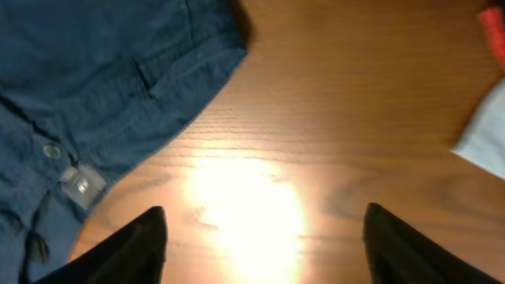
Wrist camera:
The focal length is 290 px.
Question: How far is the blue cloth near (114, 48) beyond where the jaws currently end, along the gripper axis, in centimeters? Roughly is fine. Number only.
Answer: 18

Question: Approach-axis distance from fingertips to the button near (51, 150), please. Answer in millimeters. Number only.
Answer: 167

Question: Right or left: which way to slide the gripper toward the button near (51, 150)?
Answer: left

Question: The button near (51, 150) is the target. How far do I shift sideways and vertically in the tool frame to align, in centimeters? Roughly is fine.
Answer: left by 21, then down by 7

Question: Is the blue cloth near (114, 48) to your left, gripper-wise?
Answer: Yes

